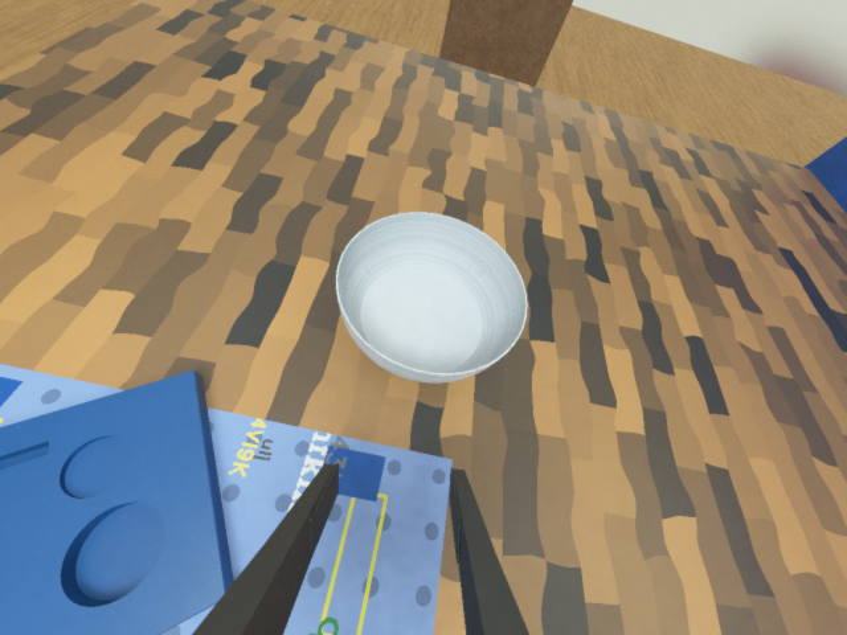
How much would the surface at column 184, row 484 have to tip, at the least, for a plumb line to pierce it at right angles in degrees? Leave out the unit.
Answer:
0
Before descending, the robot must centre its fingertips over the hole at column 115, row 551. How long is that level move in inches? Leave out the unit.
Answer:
5
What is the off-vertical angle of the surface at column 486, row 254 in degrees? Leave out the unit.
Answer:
7
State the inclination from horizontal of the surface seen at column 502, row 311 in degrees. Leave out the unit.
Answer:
70
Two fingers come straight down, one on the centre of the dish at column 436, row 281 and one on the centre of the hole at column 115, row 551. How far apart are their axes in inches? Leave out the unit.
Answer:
9
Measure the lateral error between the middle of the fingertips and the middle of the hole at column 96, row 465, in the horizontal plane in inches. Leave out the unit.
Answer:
6
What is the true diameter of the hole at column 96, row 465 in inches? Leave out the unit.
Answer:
1
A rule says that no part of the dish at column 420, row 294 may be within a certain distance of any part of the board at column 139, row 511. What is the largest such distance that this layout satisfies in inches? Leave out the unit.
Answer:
4
